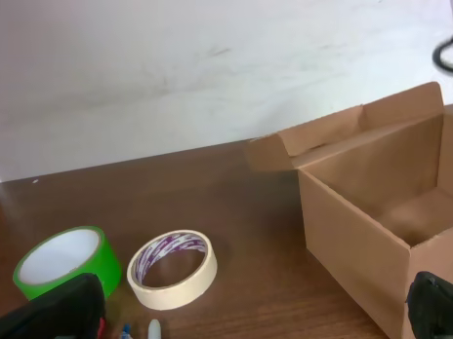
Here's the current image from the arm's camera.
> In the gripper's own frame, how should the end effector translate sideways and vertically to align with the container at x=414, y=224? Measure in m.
right: 0.171 meters and down: 0.128 meters
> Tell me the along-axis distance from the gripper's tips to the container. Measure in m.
~0.218 meters
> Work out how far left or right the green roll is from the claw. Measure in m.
left: 0.221 meters
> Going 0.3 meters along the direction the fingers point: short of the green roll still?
no
